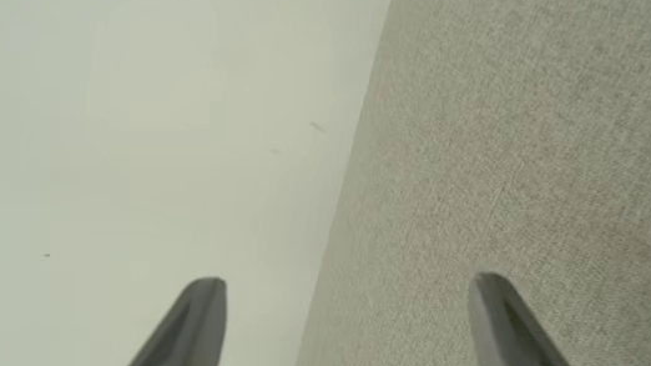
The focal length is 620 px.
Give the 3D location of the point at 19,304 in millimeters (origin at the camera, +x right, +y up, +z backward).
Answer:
(-336, -134, -679)

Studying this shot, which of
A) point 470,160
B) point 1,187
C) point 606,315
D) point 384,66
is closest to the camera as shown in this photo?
point 606,315

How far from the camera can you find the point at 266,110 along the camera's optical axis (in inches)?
24.28

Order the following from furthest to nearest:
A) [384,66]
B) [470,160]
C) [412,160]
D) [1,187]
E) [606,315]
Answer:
[1,187] > [384,66] > [412,160] > [470,160] > [606,315]

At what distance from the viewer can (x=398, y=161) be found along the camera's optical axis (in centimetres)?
31.3

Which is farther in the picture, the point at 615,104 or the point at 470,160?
the point at 470,160

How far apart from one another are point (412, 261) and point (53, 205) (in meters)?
0.48

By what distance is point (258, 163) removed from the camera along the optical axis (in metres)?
0.64

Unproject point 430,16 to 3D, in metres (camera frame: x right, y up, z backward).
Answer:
(0.053, 0.080, -0.310)

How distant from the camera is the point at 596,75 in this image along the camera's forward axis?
0.17m

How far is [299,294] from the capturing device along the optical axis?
70.5 centimetres

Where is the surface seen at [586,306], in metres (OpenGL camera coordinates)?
(0.074, -0.034, -0.162)

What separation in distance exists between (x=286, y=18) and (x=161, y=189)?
0.21 metres

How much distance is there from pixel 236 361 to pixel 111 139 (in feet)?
0.99

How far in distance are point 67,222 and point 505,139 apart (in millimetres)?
546

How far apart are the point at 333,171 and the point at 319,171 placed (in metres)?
0.01

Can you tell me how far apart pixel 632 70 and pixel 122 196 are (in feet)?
1.83

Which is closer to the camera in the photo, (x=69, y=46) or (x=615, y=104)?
(x=615, y=104)

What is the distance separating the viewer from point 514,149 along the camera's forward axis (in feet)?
0.68

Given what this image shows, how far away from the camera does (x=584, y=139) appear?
0.570 ft

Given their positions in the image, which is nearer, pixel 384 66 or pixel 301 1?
pixel 384 66

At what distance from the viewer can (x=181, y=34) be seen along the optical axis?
0.58m

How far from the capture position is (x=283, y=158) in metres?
0.64
